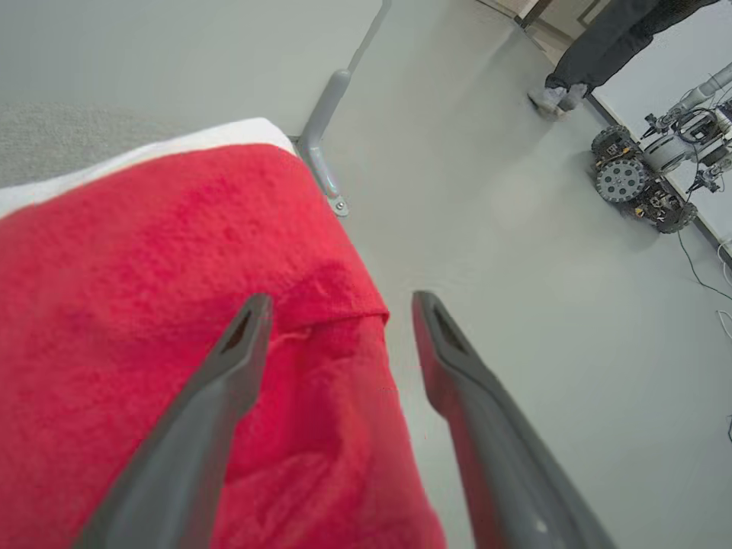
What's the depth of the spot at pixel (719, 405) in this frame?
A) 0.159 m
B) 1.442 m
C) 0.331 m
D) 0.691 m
B
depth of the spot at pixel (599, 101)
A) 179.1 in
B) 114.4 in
B
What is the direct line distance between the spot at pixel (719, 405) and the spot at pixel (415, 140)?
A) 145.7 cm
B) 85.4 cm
A
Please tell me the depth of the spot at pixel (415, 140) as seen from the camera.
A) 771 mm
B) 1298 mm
B
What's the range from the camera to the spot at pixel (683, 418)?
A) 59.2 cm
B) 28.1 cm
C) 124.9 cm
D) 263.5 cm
C
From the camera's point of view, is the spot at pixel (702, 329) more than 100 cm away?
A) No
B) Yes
B
